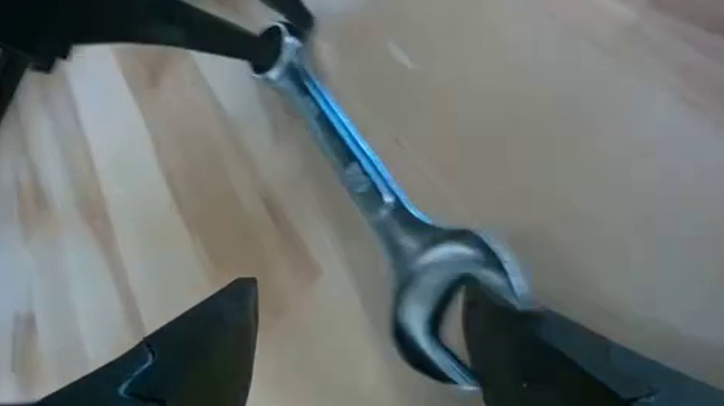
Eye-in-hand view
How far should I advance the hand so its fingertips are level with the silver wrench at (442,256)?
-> 1.1 centimeters.
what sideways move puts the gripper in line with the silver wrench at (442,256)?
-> 1.5 centimeters to the right.
